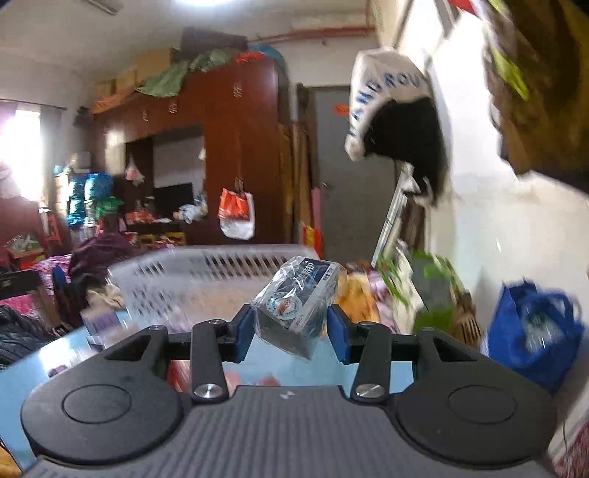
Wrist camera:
What's the depth to the small plastic-wrapped box seen at x=298, y=305? Roughly is fine. Write numbers in words. Thirteen centimetres
How far is the spot at x=339, y=256 beyond the spot at x=409, y=178 as seen from the camera? Roughly is fine. Write numbers in words. One hundred forty-eight centimetres
is the spot at x=214, y=233 closer than 600 centimetres to the camera Yes
Guess how far the white slatted plastic basket seen at x=207, y=283 is from the lens. Roughly is fine. Write numbers in words. Twenty-eight centimetres
Guess how far the spot at x=69, y=194 is from the lens. Roughly is fine. Write numbers in words. Two hundred sixty-one centimetres
If I'm looking through this camera, how far away is the spot at x=274, y=139? Roughly is fine. Write numbers in words. Two hundred forty-three centimetres
